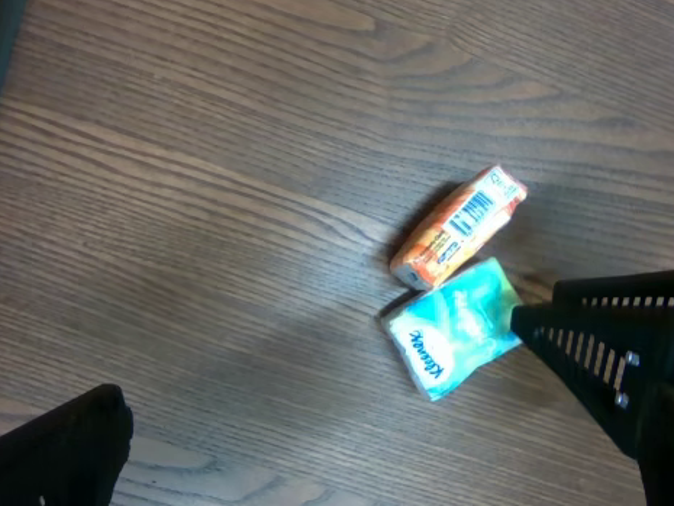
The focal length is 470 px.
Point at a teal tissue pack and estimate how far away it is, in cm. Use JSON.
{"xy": [448, 326], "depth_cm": 26.2}
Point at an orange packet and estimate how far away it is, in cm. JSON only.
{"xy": [470, 215], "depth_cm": 24.7}
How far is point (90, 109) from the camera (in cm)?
27.5
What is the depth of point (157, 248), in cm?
27.4
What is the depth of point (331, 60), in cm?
29.5
